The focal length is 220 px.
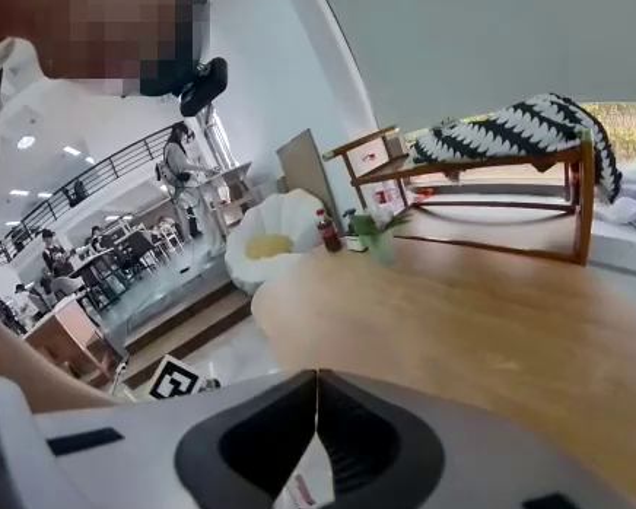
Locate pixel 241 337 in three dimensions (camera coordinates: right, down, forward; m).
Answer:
(-0.511, 0.549, 1.364)

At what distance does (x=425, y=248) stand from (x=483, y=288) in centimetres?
23.0

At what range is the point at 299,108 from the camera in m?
1.304

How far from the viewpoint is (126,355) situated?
1413mm

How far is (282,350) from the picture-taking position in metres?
0.444

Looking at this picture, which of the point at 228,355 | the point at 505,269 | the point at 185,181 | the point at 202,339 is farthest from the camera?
the point at 185,181

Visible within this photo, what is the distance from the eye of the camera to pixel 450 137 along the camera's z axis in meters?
0.397

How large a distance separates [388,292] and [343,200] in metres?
1.073

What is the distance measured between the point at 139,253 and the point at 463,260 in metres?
5.030

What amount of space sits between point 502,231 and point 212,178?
221.4 cm

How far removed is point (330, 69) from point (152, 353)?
2.206 m

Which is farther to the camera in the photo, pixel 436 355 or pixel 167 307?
pixel 167 307

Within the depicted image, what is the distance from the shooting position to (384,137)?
0.834 metres

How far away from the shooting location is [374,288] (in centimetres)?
51.7

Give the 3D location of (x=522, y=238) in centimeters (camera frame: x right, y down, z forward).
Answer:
(52.3, -4.8, 44.3)

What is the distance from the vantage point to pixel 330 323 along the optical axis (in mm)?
466

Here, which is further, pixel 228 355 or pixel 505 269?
pixel 228 355

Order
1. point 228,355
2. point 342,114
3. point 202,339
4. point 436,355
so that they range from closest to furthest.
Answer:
point 436,355
point 342,114
point 228,355
point 202,339

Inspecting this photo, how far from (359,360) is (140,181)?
334.25 inches

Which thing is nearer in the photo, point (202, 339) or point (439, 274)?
point (439, 274)

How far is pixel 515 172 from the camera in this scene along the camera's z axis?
779 mm

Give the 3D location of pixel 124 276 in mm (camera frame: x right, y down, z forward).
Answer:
(-4058, 405, 3761)

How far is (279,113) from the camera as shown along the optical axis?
5.000 ft
